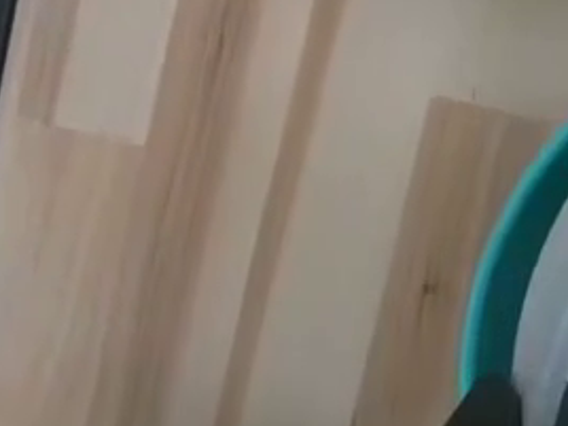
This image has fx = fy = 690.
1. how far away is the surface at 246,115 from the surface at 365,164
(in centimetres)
4.1
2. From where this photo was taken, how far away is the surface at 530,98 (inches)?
7.9
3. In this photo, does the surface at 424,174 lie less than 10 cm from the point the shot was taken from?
No.
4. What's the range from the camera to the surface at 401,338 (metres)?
0.211
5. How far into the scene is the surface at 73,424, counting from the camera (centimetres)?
24.4
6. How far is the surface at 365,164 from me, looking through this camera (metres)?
0.217
